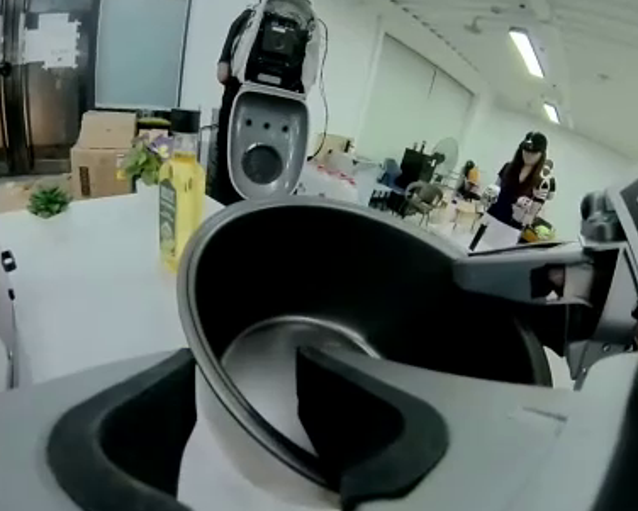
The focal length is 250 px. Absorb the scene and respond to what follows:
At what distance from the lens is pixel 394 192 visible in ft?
12.567

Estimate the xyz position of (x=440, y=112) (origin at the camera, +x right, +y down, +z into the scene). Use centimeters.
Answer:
(236.6, -251.1, 434.0)

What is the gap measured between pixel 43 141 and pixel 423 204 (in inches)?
193.02

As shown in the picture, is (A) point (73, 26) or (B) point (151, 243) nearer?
(B) point (151, 243)

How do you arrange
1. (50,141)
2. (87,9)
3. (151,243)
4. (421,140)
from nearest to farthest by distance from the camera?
(151,243)
(87,9)
(50,141)
(421,140)

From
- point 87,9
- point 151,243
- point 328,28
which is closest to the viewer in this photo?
point 151,243

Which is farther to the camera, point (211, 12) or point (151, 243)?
point (211, 12)

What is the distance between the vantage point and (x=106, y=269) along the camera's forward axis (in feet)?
0.827

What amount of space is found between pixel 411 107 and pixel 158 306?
4.635 meters

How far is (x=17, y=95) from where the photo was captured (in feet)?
3.314

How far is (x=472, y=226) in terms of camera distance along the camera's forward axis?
1.602 m

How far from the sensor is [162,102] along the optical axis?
2.013 m

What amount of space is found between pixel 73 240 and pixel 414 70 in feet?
15.234

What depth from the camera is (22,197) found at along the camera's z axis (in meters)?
1.167

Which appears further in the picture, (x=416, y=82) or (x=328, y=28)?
(x=416, y=82)

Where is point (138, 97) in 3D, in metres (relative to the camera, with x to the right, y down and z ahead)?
(-1.728, -1.595, 1.831)

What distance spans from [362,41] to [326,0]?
68.7 cm

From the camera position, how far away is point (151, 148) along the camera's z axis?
0.317 meters

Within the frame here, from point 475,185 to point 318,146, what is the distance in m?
4.324

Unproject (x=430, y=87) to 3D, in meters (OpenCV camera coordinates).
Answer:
(2.026, -2.713, 3.840)

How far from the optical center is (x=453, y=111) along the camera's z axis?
4553mm

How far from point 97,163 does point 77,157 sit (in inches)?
6.65

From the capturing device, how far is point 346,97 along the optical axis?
2.931m
